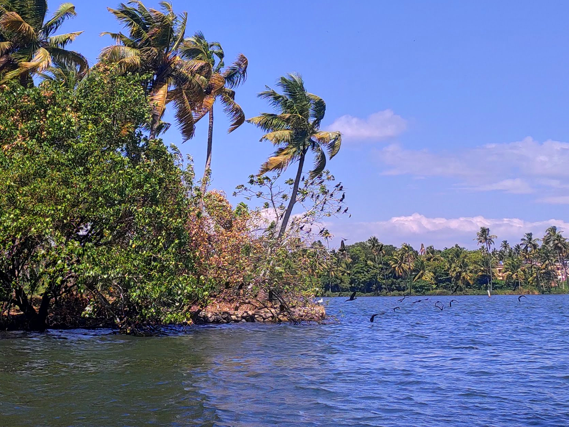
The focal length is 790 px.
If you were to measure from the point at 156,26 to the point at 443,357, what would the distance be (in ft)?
75.5

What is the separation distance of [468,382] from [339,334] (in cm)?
1634

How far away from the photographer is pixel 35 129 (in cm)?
3046

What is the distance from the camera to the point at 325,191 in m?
46.7

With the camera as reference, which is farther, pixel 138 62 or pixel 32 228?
pixel 138 62

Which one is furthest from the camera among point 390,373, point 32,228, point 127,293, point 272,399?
point 127,293

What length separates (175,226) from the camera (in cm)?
3206

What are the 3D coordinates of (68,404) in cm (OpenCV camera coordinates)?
(-391, 342, 1421)

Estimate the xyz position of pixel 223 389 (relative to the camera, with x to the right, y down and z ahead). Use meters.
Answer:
(-1.32, 3.61, 16.80)

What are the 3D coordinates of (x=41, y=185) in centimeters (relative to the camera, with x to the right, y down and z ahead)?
(-838, -93, 2641)

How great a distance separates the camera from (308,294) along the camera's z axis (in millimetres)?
44923

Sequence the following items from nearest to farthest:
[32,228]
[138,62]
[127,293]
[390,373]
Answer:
[390,373], [32,228], [127,293], [138,62]

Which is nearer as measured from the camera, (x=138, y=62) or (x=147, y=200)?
(x=147, y=200)

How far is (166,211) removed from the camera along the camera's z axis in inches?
1271

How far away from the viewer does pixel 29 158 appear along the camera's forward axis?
27.3m

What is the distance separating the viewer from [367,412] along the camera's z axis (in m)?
15.1

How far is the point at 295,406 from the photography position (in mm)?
15129

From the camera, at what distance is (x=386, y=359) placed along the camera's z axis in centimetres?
2579

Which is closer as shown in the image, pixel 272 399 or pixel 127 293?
pixel 272 399

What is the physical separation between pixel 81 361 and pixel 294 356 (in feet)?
22.2

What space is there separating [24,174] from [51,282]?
452 cm

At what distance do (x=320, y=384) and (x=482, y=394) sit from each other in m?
3.44

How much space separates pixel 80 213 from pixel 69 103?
526 centimetres
